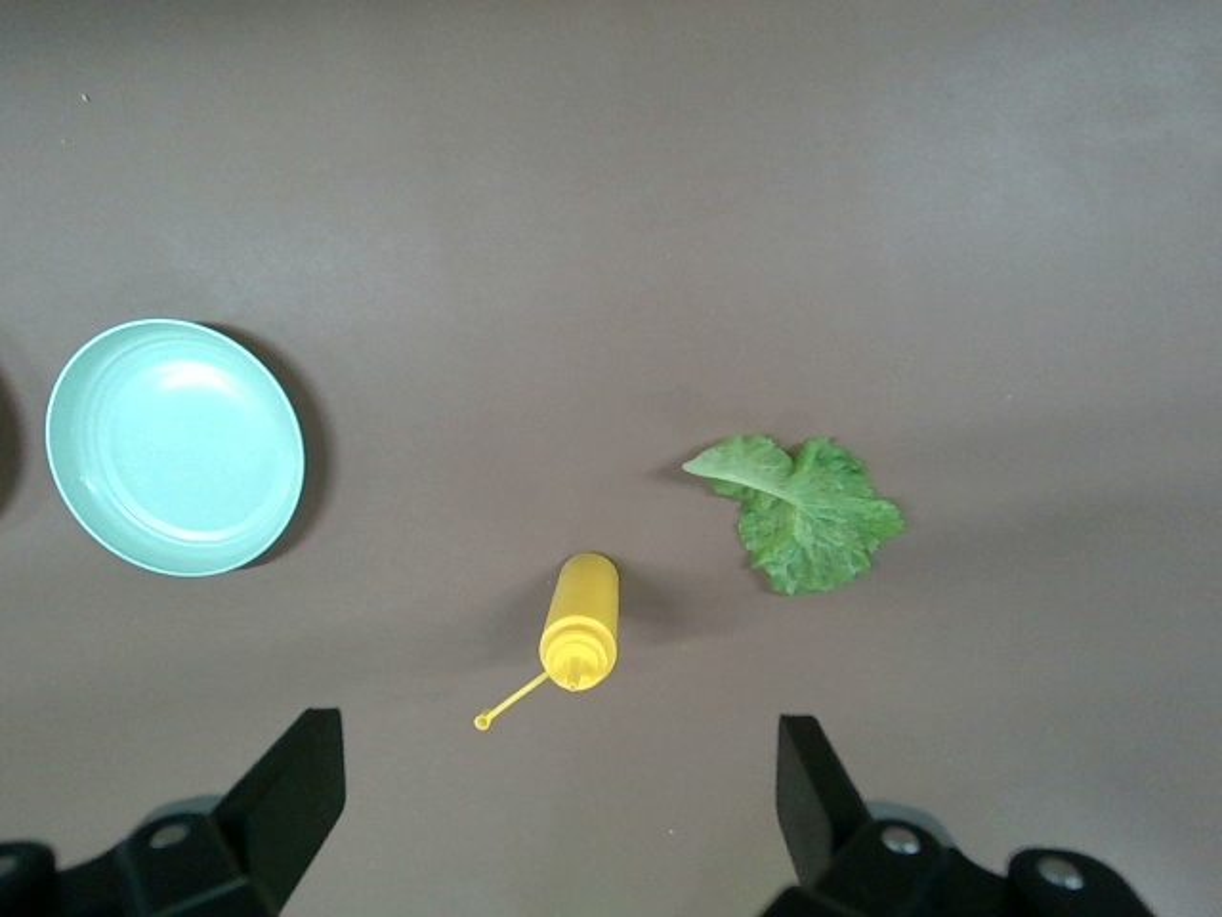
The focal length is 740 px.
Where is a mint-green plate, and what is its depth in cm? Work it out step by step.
Position in the image: (176, 453)
Opposite edges: (79, 352), (270, 544)
Span in the image = sqrt((270 - 79)^2 + (544 - 352)^2) = 271 px
Physical span: about 19.9 cm
Distance from the camera = focal length * physical span / span in the image = 740 * 19.9 / 271 = 54.3 cm
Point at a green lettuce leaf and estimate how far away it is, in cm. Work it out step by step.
Position in the image: (812, 516)
Opposite edges: (754, 436), (854, 578)
Span in the image = sqrt((854 - 754)^2 + (578 - 436)^2) = 174 px
Physical span: about 13.7 cm
Distance from the camera = focal length * physical span / span in the image = 740 * 13.7 / 174 = 58.3 cm
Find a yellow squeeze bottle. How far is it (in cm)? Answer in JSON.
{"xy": [583, 616], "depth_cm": 45.5}
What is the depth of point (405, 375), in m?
0.564
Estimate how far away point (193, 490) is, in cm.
58.0
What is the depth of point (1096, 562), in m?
0.573
